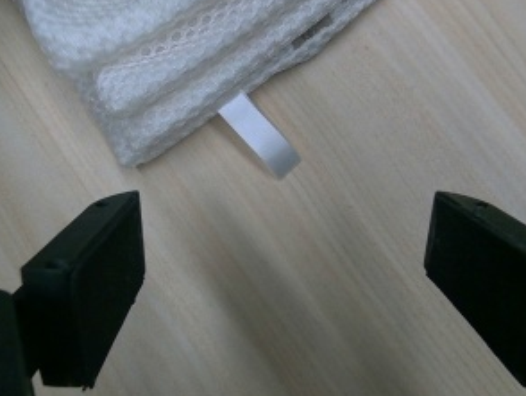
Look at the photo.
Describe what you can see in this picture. A folded white textured cloth with a smooth loop of ribbon on its edge lies on a light wood-grain surface, with two black gripper jaws at the sides.
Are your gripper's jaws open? Yes, your two jaws are spread apart.
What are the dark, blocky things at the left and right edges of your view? They are the jaws of your gripper.
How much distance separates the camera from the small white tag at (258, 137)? Depth: 132mm.
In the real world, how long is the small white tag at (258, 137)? Somewhere around 30mm.
